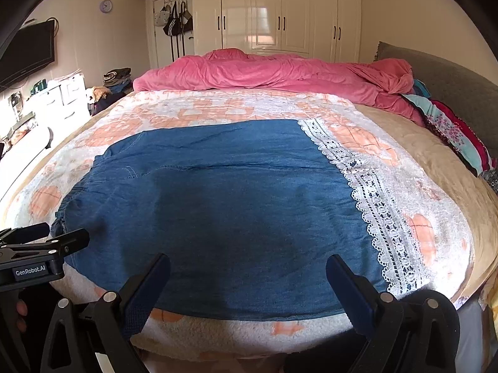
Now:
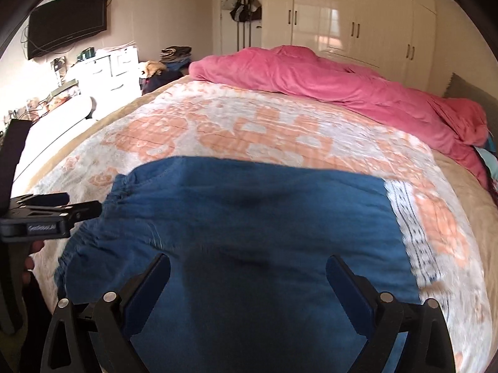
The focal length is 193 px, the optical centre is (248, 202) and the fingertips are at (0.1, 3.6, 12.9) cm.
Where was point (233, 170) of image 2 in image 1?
[181, 132]
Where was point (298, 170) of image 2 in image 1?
[226, 123]
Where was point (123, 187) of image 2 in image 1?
[103, 160]
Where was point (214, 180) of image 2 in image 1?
[169, 137]
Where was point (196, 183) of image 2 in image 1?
[156, 140]
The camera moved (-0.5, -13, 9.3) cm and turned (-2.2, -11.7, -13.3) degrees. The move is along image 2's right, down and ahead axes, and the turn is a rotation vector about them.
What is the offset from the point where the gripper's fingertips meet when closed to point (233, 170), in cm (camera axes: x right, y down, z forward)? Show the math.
Match in image 1: (181, 132)
Lens distortion: too large to triangulate
Estimated depth ≈ 27.5 cm
Right of the camera = (x - centre x) * depth / focal length = (233 - 248) * 27.5 / 193 = -2.1 cm
Down from the camera = (y - centre y) * depth / focal length = (170 - 202) * 27.5 / 193 = -4.6 cm
From the fingertips = (right, down, depth) - fingertips = (-2.1, -4.6, 27.5) - (0.1, 3.6, 12.9) = (-2.2, -8.2, 14.6) cm
If I closed now, would that point be between the fingertips? no
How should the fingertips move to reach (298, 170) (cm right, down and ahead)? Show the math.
Match in image 1: (226, 123)
Lens distortion: too large to triangulate
Estimated depth ≈ 28.8 cm
Right of the camera ≈ 7.8 cm
Down from the camera ≈ -5.1 cm
From the fingertips = (right, down, depth) - fingertips = (7.8, -5.1, 28.8) - (0.1, 3.6, 12.9) = (7.7, -8.7, 15.9) cm
If I closed now, would that point be between the fingertips? no
